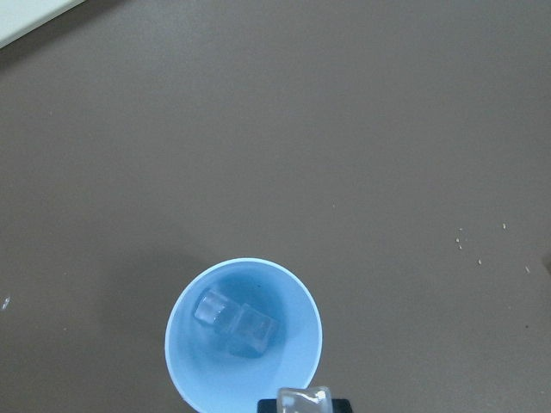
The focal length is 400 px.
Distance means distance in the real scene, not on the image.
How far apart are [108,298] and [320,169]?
6.84 inches

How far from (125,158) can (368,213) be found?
0.593 feet

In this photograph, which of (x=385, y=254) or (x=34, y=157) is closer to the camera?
(x=34, y=157)

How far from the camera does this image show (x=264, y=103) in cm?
30.4

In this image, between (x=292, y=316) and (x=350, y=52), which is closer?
(x=292, y=316)

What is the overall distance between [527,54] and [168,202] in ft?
1.108

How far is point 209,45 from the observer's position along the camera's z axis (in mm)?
303

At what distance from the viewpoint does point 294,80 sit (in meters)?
0.311

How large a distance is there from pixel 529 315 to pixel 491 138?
14.6 cm

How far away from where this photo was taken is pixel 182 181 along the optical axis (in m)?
0.283

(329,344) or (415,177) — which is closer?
(329,344)

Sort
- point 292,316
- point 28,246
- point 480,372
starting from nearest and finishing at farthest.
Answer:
point 292,316 < point 28,246 < point 480,372

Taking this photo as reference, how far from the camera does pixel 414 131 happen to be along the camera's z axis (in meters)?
0.323

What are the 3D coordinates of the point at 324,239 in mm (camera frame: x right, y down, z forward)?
(36, 23, 295)

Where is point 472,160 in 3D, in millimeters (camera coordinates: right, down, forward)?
(161, -40, 329)

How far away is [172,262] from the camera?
0.895ft

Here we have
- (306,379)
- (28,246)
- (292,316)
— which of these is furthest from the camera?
(28,246)

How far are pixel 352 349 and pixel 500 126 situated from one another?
22.5 centimetres

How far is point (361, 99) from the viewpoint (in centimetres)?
31.9

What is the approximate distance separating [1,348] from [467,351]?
31.9cm

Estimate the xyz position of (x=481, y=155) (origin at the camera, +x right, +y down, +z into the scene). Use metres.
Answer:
(0.170, -0.044, 0.331)

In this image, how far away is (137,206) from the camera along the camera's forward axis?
27.4cm

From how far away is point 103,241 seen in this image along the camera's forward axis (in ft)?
0.876
